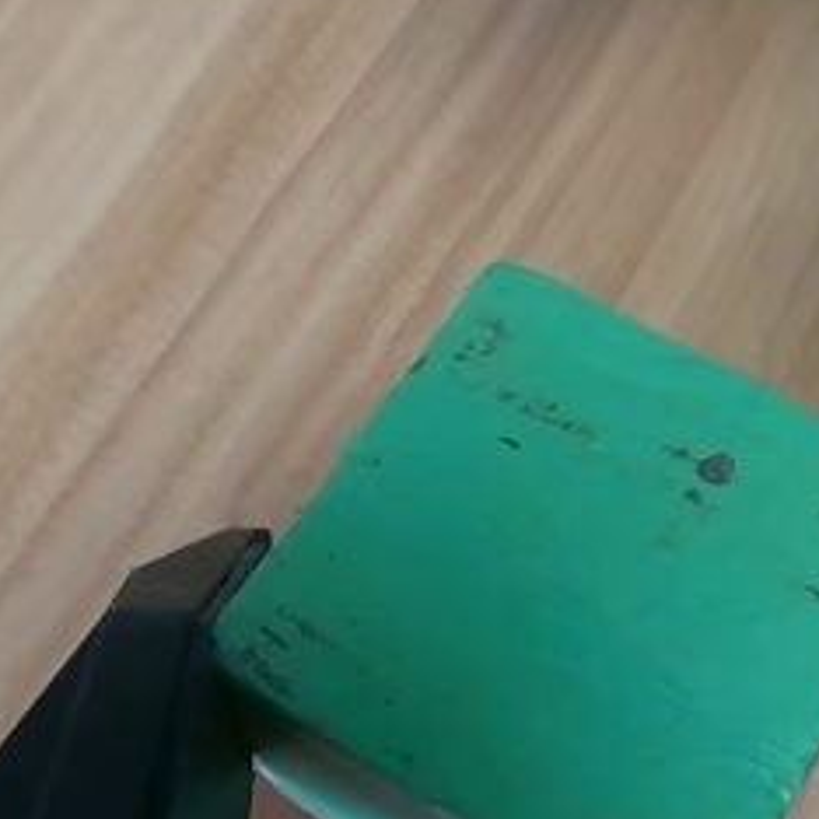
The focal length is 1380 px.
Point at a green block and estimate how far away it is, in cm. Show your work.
Position in the image: (558, 638)
Endpoints: (322, 487), (811, 766)
Apparent span = √((811 − 322)² + (766 − 487)²) = 563 px
True span ≈ 4.0 cm
Depth = focal length × true span ÷ apparent span = 1380 × 4.0 ÷ 563 = 9.8 cm
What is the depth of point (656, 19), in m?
0.250
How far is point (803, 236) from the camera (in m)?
0.232
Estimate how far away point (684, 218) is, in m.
0.232
